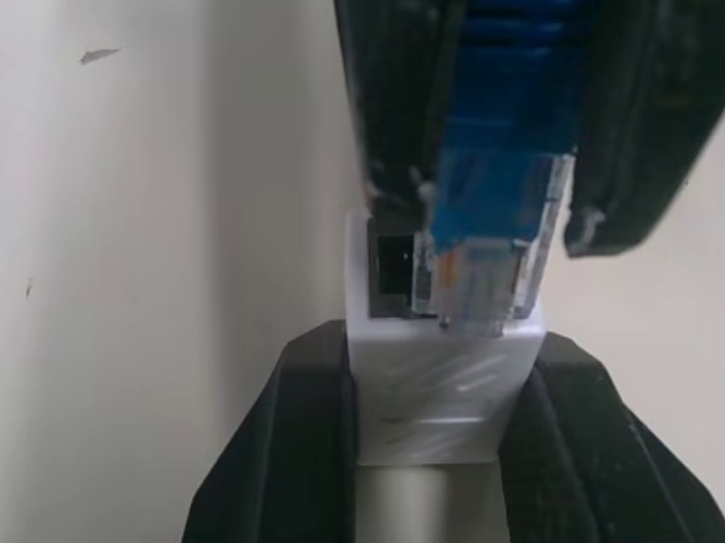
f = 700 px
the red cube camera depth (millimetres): Red cube not found.
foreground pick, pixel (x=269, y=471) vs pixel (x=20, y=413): pixel (x=269, y=471)
